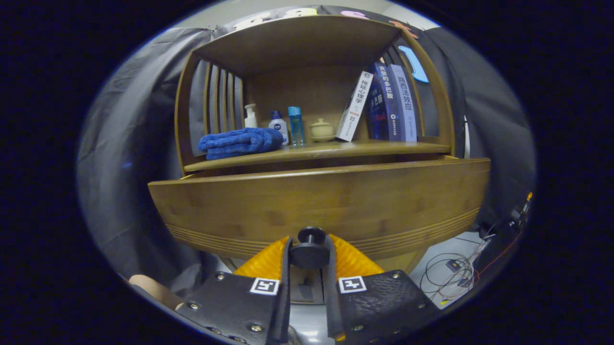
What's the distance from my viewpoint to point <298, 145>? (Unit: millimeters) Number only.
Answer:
437
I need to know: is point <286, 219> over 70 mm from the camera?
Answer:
Yep.
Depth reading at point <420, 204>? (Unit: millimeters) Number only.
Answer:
139
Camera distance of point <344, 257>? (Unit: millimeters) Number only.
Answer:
102
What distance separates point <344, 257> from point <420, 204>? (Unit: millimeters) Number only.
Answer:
108
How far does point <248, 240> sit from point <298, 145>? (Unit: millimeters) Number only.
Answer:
338
